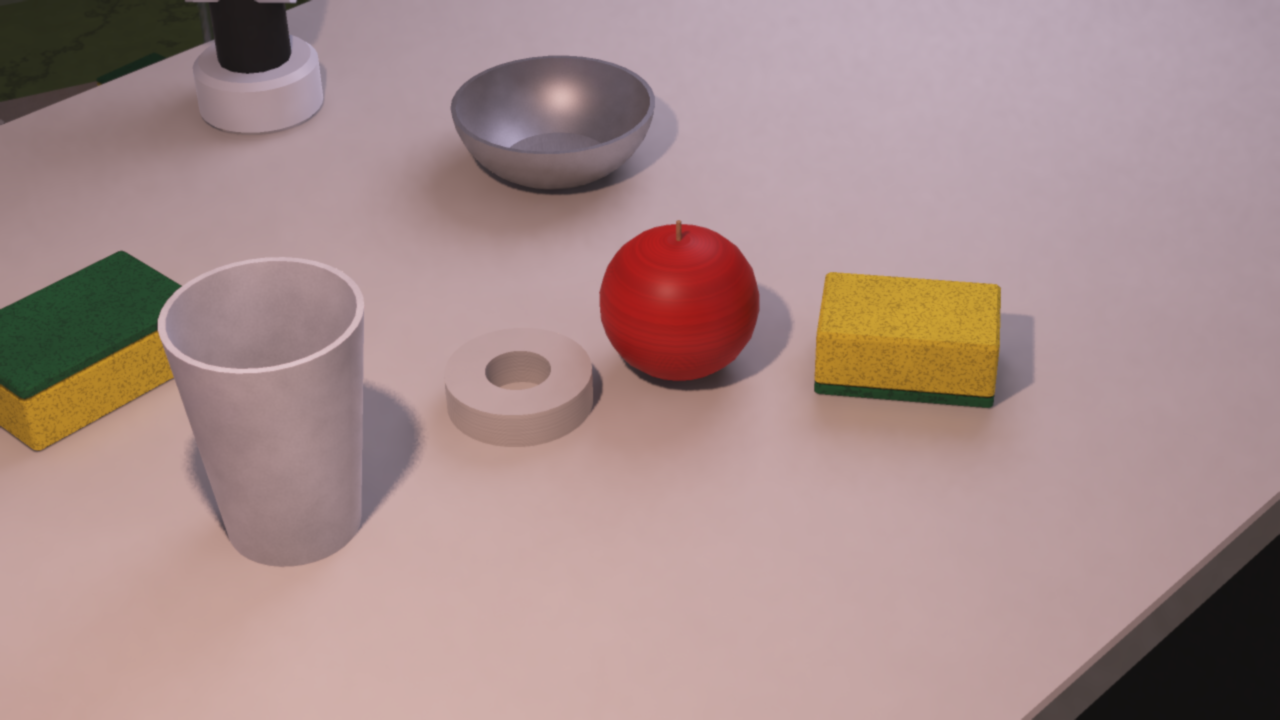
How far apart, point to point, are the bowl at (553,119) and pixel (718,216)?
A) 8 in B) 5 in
B
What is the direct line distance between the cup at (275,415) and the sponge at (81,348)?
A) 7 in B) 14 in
A
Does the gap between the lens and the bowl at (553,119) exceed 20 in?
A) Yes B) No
A
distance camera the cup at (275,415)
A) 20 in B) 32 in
B
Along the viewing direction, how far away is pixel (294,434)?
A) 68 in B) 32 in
B
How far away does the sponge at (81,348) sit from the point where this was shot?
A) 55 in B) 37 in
B
